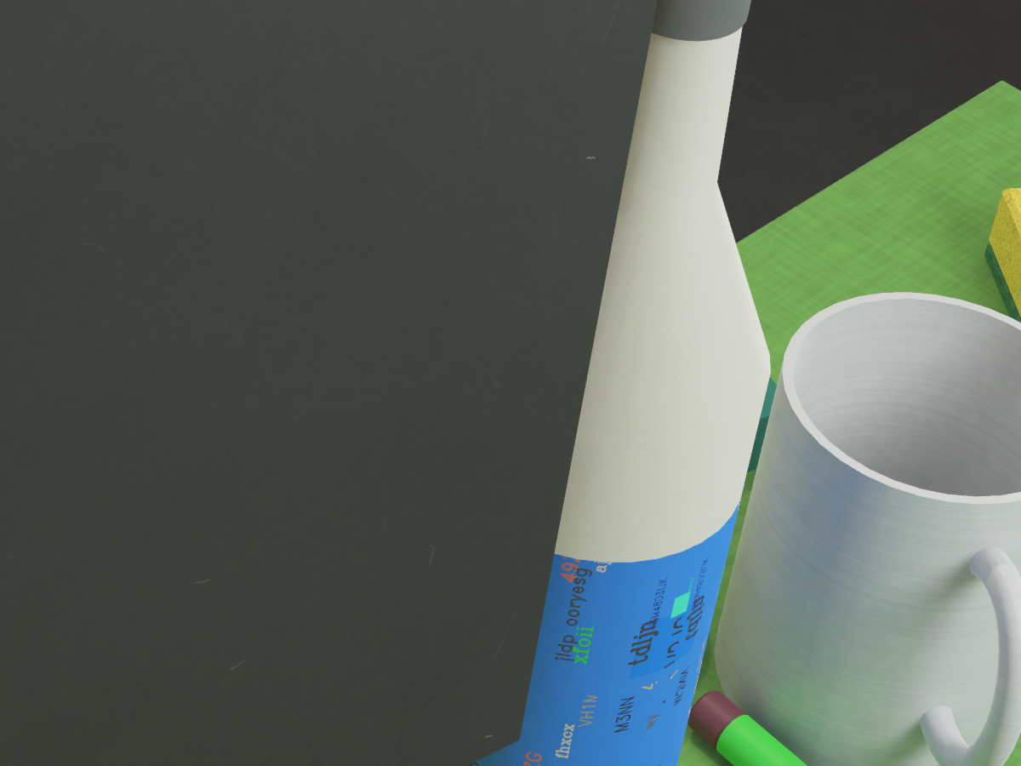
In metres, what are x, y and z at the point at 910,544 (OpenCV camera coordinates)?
(0.109, 0.044, 0.805)

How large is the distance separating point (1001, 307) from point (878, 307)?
7.95 inches

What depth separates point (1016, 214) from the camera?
1042 mm

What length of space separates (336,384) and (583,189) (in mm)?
61

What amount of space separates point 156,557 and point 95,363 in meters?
0.056

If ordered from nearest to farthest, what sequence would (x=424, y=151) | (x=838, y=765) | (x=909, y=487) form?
(x=424, y=151), (x=909, y=487), (x=838, y=765)

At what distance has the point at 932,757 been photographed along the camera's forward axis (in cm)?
86.3

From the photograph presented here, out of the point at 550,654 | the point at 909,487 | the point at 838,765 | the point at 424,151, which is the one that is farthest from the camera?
the point at 838,765

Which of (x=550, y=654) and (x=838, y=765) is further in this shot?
(x=838, y=765)

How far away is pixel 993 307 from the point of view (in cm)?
104.9

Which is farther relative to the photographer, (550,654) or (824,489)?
(824,489)

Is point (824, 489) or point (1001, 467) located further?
point (1001, 467)

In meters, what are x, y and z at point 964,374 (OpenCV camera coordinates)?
(0.135, -0.003, 0.875)

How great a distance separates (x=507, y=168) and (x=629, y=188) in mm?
115

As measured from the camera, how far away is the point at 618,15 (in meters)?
0.544

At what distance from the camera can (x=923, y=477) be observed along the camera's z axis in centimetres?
90.3

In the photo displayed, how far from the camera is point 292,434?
55.6cm

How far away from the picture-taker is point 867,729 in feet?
2.796

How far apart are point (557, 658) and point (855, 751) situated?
165 mm

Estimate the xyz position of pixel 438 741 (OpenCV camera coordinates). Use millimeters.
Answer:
(-16, 80, 656)

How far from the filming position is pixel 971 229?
1084 mm

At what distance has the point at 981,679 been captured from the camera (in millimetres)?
848

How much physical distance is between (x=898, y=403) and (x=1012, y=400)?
0.118 feet
